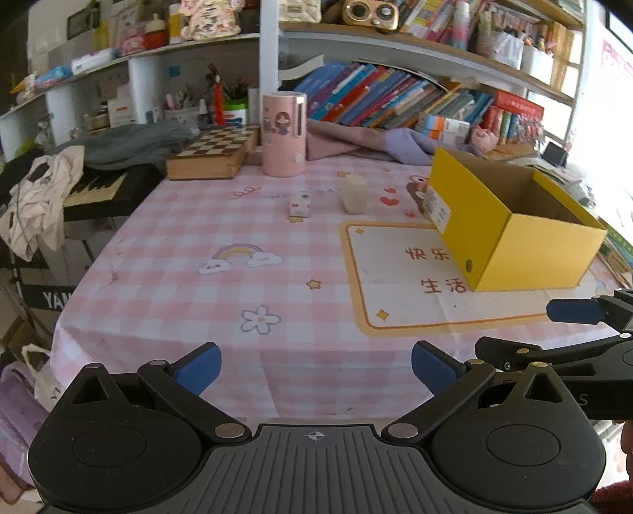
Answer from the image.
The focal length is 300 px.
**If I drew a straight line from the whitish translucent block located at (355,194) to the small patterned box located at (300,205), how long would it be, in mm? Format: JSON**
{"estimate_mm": 86}

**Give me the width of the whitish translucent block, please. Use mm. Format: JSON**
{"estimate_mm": 46}

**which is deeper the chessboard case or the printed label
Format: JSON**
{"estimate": "chessboard case"}

